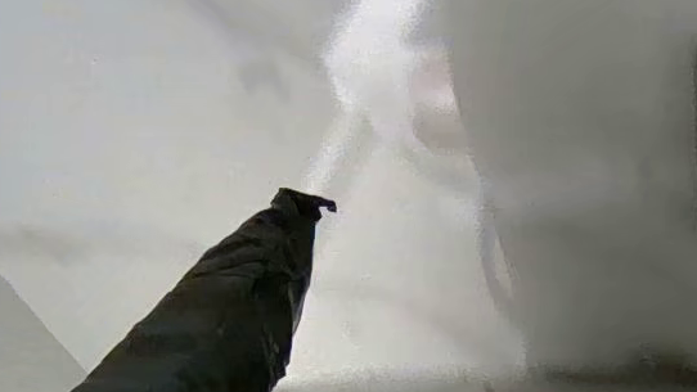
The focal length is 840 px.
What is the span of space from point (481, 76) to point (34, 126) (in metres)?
0.203

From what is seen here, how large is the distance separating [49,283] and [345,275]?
16.8 centimetres

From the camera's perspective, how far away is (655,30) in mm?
278

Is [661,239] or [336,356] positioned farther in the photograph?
[336,356]

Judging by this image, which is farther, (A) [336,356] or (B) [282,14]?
(A) [336,356]

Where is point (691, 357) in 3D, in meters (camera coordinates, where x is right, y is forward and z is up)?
(0.166, 0.381, -0.078)

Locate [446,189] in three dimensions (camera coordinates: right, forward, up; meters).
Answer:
(0.042, 0.357, 0.003)

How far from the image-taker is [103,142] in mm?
398

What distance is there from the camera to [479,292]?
397 mm

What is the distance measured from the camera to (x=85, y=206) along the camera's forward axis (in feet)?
1.421

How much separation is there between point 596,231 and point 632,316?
0.056 m

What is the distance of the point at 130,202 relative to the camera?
423mm

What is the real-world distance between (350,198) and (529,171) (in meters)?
0.083

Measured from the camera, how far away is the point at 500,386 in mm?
435

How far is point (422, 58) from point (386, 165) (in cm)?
5.7

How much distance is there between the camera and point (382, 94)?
1.093ft

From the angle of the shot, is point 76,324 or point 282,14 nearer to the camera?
point 282,14

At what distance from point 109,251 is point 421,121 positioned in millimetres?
195

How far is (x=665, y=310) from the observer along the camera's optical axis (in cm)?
36.5

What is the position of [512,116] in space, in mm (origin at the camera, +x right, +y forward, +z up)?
(63, 321, 31)

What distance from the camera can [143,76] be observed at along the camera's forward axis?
1.197ft
